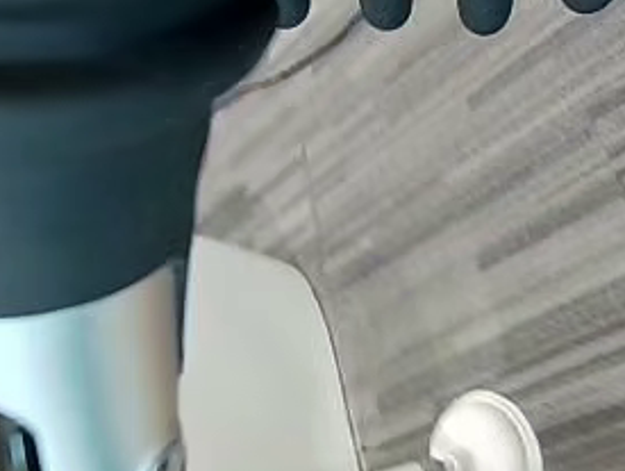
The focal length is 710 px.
(1) Does the gap between the lens and the point at (10,362) exceed 10 centimetres?
Solution: No
(2) How far does the camera sit from the point at (203,415)? (in centimeters) Digits only.
Solution: 76.8
(3) If I'm looking through this camera, how far away is the point at (146,397)? (in centimeters) Digits only.
Solution: 7.0
(4) What is the depth value of the point at (162,267)? (in centimeters) Digits only.
Solution: 6.5
(5) how far between the point at (10,362) and the point at (162,267)
(in centimeters) Digits only.
Solution: 1.3
(6) what is the distance from camera to the point at (269,87) minus the distance to the point at (30,178)
(in centimeters) Digits only.
Solution: 98.1
(7) Does the gap between the lens and the point at (187,401) exceed 100 centimetres?
Solution: No
(8) Estimate how far the point at (146,397) lies from the point at (30,178) in the physical scene. (in centimeters) Digits only.
Solution: 2.6
